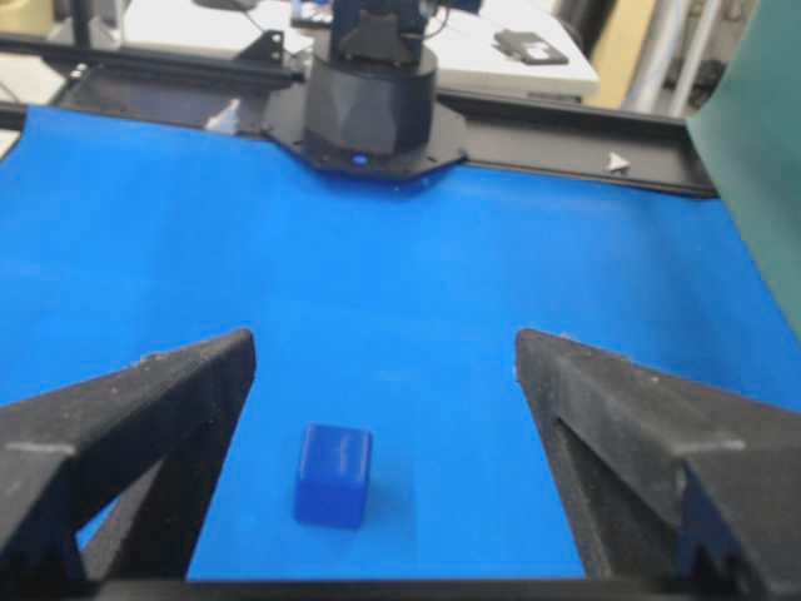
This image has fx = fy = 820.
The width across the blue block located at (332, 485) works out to 3.6 centimeters.
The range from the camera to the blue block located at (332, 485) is 42.3 centimeters.
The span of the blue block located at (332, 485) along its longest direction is 5.4 centimeters.
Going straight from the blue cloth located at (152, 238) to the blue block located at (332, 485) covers 29.2 centimeters.
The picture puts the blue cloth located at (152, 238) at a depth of 62.4 centimeters.
